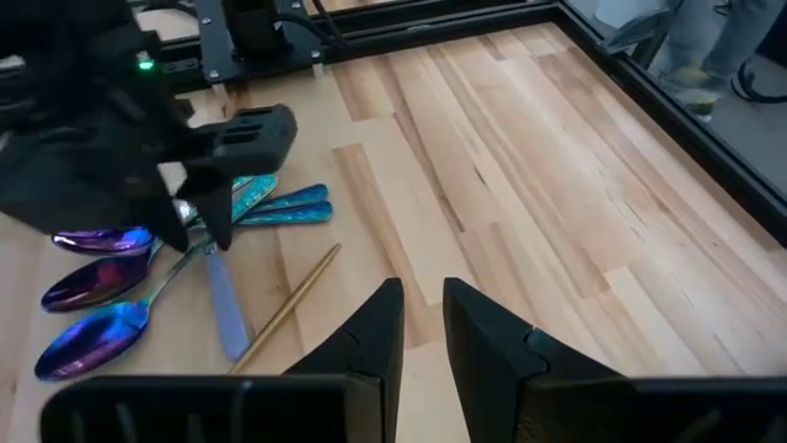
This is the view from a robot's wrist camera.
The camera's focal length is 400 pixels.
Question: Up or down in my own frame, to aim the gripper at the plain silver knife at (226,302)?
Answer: Down.

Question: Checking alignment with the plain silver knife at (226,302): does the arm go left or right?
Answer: Left.

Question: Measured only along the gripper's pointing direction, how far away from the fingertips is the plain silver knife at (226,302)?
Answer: 15.6 cm.

